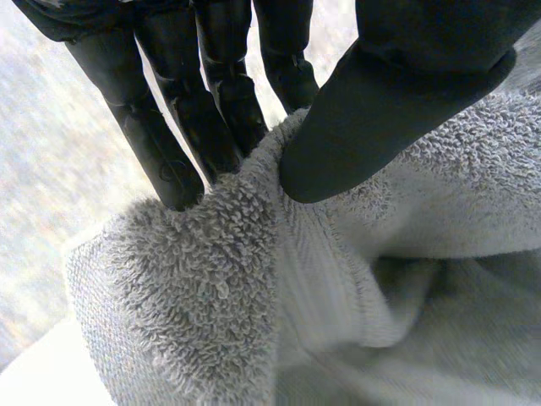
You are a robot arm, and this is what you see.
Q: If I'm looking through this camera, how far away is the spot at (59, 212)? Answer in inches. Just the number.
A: 24.3
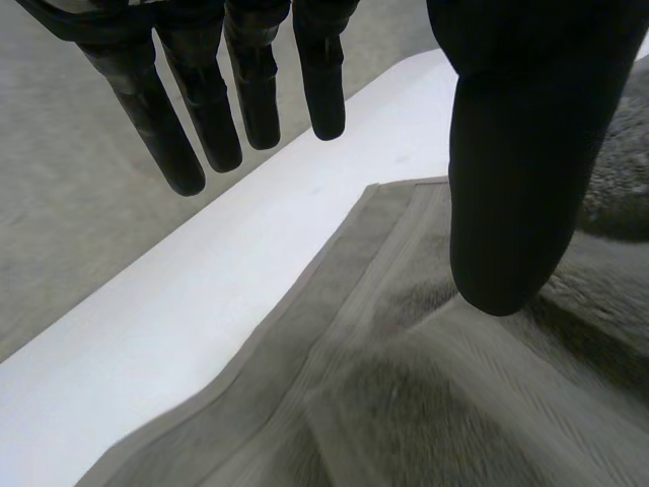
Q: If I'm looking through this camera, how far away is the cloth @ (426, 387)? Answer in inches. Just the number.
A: 7.1
